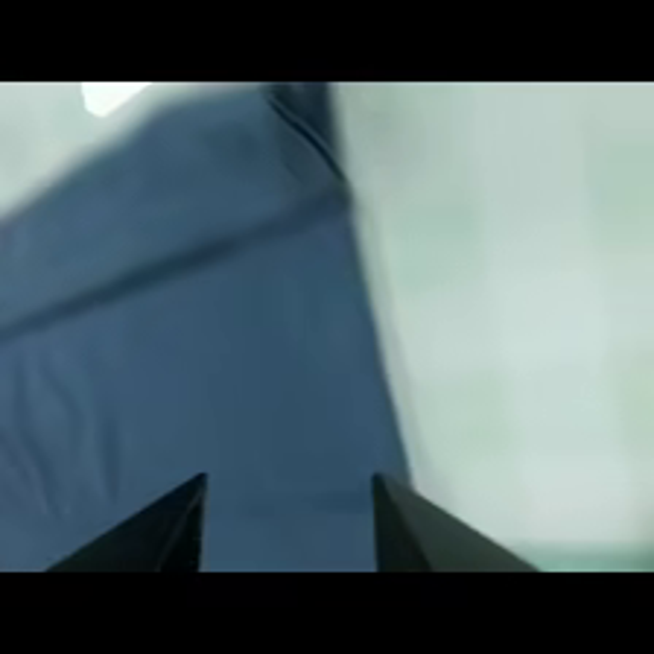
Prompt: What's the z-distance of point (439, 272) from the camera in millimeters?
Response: 290 millimetres

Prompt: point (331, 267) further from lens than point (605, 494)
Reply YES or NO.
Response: YES

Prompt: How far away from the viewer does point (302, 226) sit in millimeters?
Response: 314 millimetres

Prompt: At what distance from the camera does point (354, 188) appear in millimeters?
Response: 309 millimetres

